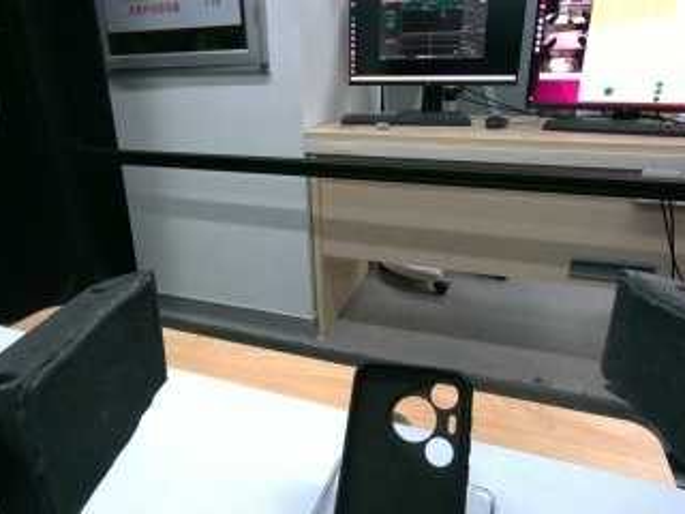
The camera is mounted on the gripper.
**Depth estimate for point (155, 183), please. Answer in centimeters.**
Approximately 172.0 centimeters

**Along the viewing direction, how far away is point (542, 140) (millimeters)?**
Approximately 1249 millimeters

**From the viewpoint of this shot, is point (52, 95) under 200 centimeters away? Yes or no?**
Yes

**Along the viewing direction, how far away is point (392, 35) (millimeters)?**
Approximately 1634 millimeters

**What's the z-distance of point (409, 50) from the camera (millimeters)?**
Approximately 1634 millimeters

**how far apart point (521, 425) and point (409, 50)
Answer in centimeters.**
Approximately 148.3 centimeters

